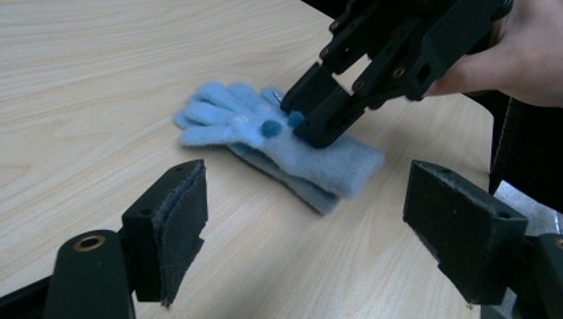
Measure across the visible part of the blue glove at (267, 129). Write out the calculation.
Real span: about 13.4 cm
Edge pixels: (189, 103), (378, 167)
Span in the image = sqrt((378 - 189)^2 + (167 - 103)^2) = 200 px
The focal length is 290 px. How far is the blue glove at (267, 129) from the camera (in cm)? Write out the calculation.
Depth = focal length * real span / span in the image = 290 * 13.4 / 200 = 19.4 cm
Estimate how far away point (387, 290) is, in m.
0.160
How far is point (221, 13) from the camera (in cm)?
34.3
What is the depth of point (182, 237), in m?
0.078
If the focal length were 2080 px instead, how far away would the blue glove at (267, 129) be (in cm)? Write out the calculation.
Depth = focal length * real span / span in the image = 2080 * 13.4 / 200 = 139.4 cm
